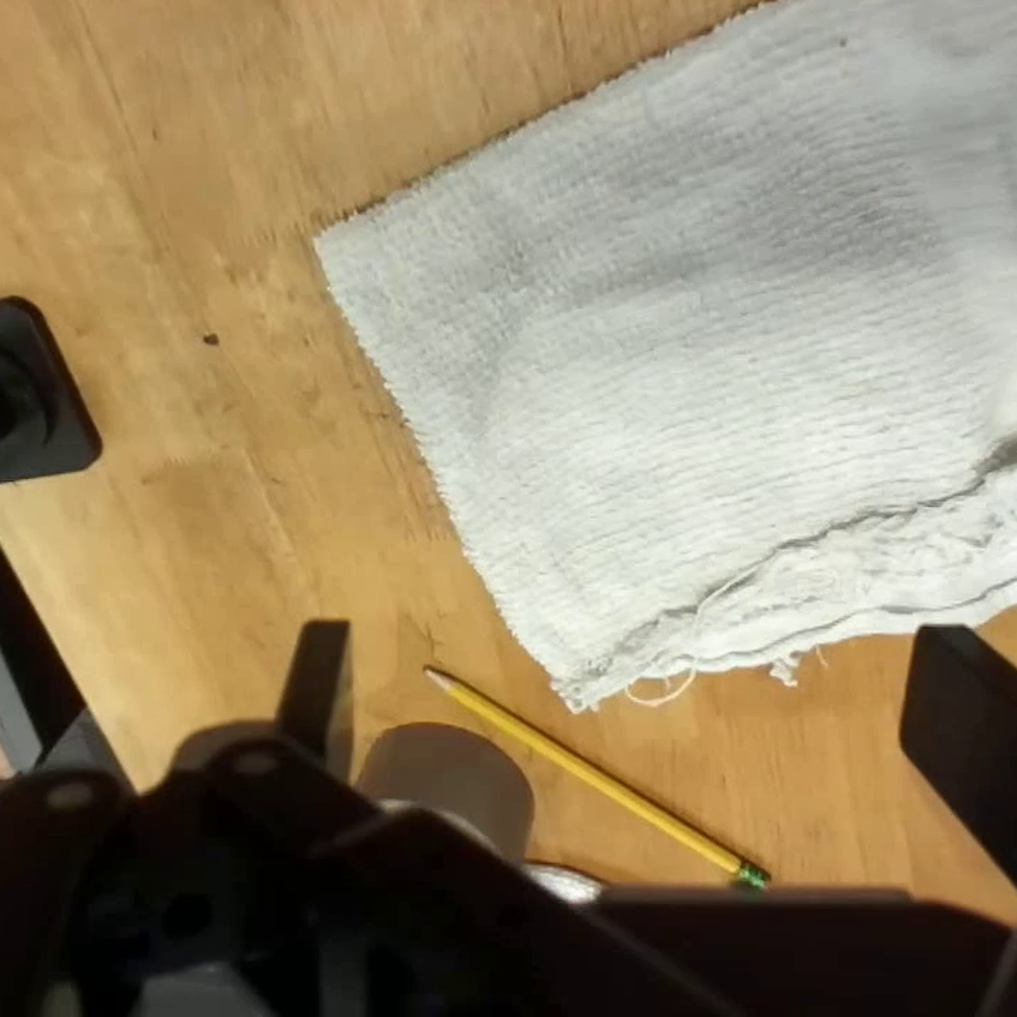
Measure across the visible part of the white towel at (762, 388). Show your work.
Real size ~ 20.9 cm
Opposite edges: (669, 54), (833, 641)
Size in the image = sqrt((833 - 669)**2 + (641 - 54)**2) = 609 px
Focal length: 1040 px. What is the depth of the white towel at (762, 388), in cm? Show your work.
Depth = focal length * real size / size in the image = 1040 * 20.9 / 609 = 35.7 cm
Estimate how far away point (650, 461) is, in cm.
36.2
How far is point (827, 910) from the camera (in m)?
0.09
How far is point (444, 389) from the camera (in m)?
0.37
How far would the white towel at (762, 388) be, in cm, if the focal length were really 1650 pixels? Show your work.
Depth = focal length * real size / size in the image = 1650 * 20.9 / 609 = 56.6 cm
